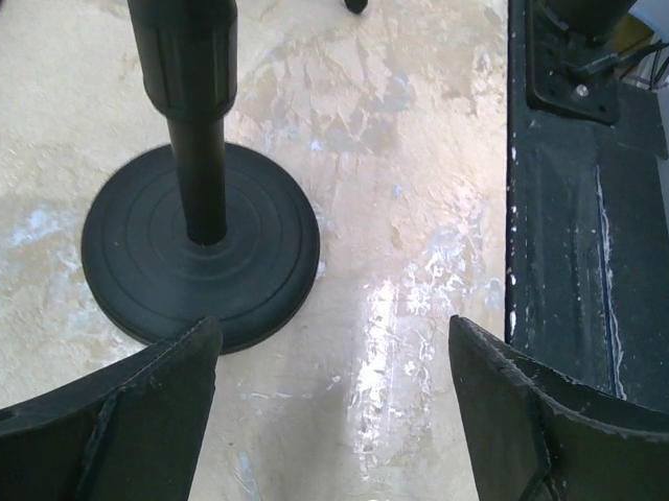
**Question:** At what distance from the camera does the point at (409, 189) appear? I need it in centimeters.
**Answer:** approx. 26.6 cm

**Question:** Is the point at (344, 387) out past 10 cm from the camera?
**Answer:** yes

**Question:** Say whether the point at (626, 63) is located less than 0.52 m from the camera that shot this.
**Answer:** yes

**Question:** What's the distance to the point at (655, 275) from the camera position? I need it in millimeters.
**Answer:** approx. 268 mm

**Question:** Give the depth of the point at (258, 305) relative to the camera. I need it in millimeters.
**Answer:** approx. 211 mm

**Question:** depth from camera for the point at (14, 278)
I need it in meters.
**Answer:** approx. 0.204 m

